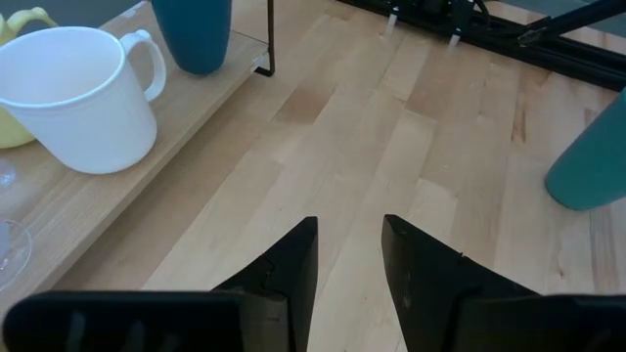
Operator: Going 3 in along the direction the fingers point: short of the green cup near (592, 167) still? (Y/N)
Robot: Y.
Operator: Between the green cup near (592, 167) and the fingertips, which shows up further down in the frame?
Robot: The fingertips.
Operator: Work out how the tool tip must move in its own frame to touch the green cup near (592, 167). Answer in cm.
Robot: 26.5 cm right, then 3.9 cm down, then 20.2 cm forward.
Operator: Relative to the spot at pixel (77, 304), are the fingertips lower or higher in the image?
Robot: Higher.
